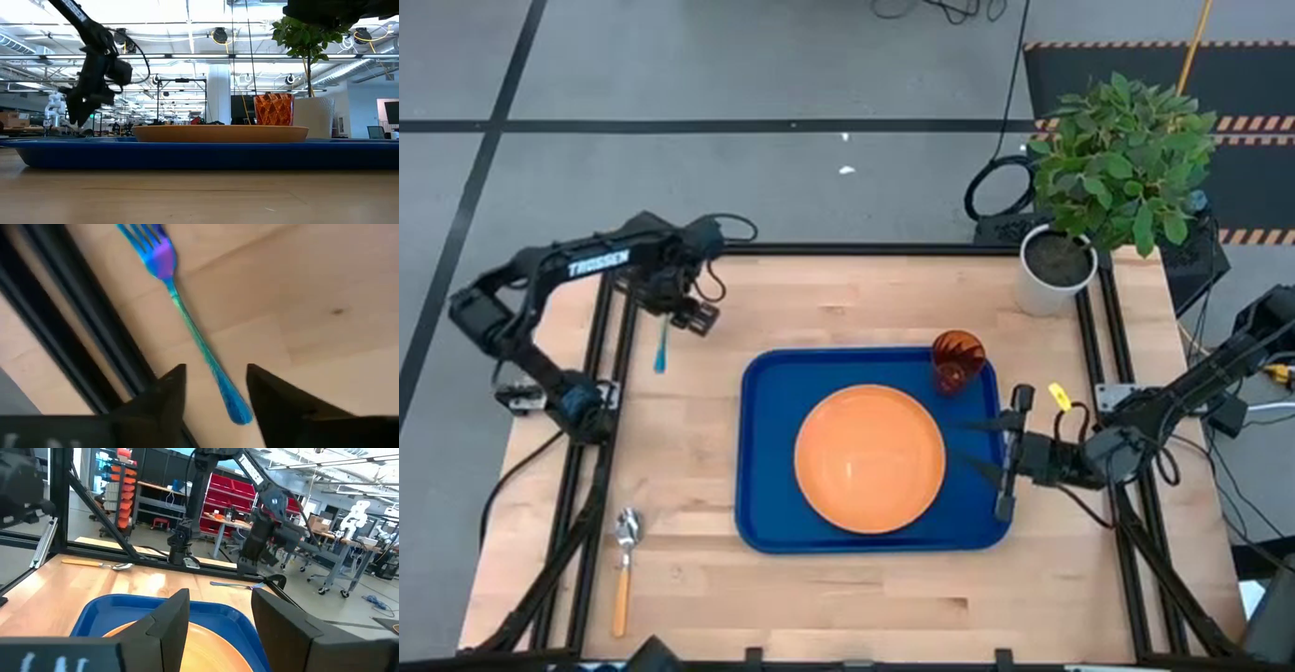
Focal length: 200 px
Which direction along each gripper axis, and how far, to get the fingertips on the black frame rail at pixel (61,335)?
[a] 13 cm left, then 0 cm up, then 6 cm forward [b] 13 cm right, then 0 cm up, then 6 cm forward
Answer: a
